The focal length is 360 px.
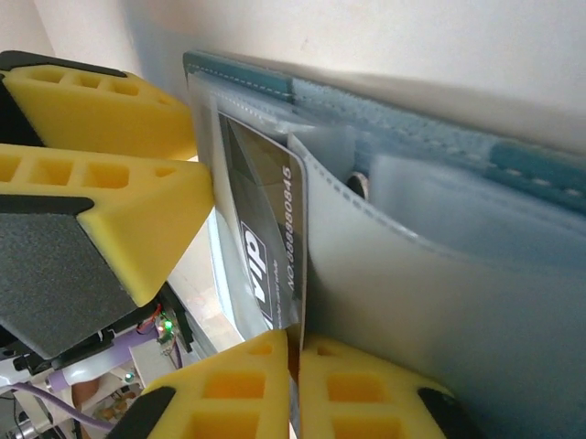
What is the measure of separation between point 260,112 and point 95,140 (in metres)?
0.084

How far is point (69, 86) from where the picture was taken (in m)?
0.117

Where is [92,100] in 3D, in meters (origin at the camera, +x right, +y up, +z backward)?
(-0.066, 0.040, -0.118)

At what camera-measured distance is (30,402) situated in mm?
792

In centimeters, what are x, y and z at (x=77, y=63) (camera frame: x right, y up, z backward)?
(-7.8, 5.7, -13.0)

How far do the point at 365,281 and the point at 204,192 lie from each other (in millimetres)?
61

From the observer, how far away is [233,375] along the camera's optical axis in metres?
0.071

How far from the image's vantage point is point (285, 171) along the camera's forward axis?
0.231ft

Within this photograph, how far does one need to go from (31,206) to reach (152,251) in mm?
28

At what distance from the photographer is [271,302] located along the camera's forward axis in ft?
0.318

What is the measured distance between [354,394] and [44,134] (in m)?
0.127

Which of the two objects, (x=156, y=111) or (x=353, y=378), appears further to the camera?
(x=156, y=111)

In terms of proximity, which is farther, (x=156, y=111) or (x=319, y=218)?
(x=156, y=111)

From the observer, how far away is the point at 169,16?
0.381 ft

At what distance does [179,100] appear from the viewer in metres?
0.139

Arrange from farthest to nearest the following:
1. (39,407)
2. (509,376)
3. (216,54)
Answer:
(39,407) → (216,54) → (509,376)

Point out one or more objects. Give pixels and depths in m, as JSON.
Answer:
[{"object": "dark credit card", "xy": [261, 229], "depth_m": 0.088}]

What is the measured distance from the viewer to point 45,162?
0.285 ft
